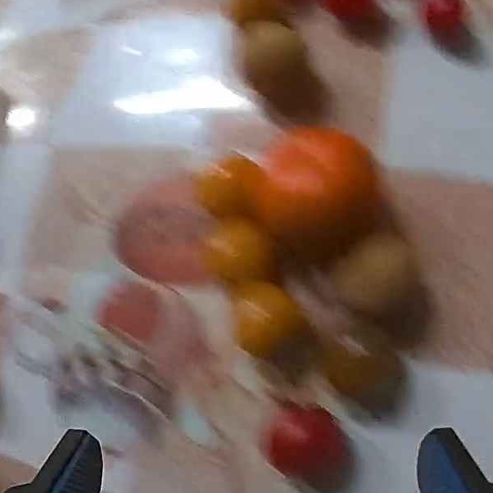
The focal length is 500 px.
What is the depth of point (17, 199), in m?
0.192
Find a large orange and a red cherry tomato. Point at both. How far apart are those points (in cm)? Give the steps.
Large orange: pixel (318, 196), depth ~ 13.2 cm
Red cherry tomato: pixel (304, 444), depth ~ 13.6 cm
Offset in the image plane ~ 6.8 cm
Depth offset = 13.6 - 13.2 = 0.4 cm
Straight-line distance = sqrt(offset in the image plane**2 + depth offset**2) = sqrt(6.8**2 + 0.4**2) = 6.8 cm
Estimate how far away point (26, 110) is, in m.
0.199
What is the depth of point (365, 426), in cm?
15.2
